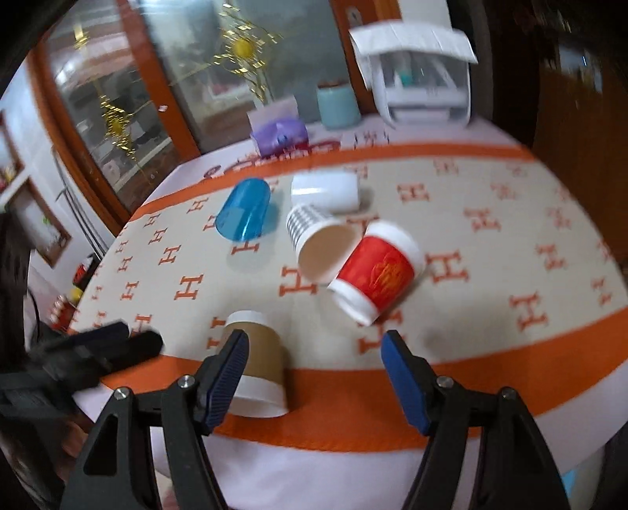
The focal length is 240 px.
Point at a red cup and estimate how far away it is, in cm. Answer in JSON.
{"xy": [387, 259], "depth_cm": 19.6}
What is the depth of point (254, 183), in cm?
35.6
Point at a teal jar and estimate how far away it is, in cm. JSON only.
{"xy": [338, 108], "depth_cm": 52.8}
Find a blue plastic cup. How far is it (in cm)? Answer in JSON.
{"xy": [240, 218], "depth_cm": 32.6}
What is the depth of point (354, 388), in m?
0.19
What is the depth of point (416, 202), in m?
0.32
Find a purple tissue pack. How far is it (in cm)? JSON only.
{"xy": [280, 135], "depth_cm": 53.0}
